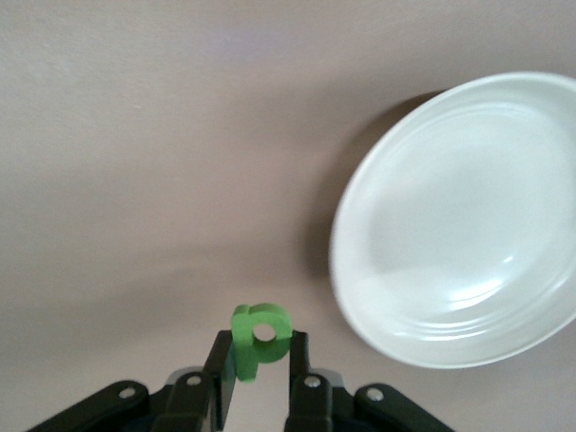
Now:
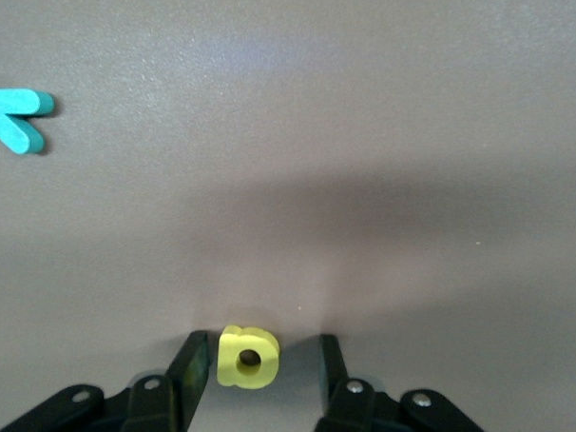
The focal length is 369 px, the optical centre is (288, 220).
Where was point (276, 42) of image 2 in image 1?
[33, 306]
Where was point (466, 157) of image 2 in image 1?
[153, 345]
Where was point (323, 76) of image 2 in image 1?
[65, 318]
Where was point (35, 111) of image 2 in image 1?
out of view
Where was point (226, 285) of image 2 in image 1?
[41, 412]
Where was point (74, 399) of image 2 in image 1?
on the gripper
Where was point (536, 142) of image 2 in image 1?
[188, 335]
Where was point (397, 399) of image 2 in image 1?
on the gripper
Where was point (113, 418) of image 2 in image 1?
on the gripper
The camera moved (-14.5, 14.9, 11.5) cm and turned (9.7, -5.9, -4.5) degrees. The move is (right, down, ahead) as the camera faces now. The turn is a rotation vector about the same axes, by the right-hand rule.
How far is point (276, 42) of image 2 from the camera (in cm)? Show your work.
Match in image 1: (33, 306)
Lens distortion: small
Without the rotation = (33, 306) rotated by (-9.7, 5.9, 4.5) degrees = (67, 348)
Disparity in y = 348 - 42 = 306 px
Pixels from centre = 348 - 220 = 128 px
Depth = (focal length * move down - pixels from centre * move ahead) / disparity = (369 * 14.9 - 128 * 11.5) / 306 = (5498.1 - 1472) / 306 = 4026.1 / 306 = 13.2 cm
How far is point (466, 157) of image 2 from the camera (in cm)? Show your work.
Match in image 1: (153, 345)
Lens distortion: small
Without the rotation = (153, 345) rotated by (-9.7, 5.9, 4.5) degrees = (175, 403)
Disparity in x = 175 - 466 = -291 px
Pixels from centre = 175 - 288 = -113 px
Depth = (focal length * move right - pixels from centre * move ahead) / disparity = (369 * (-14.5) - (-113) * 11.5) / (-291) = (-5350.5 - (-1299.5)) / (-291) = -4051 / (-291) = 13.9 cm
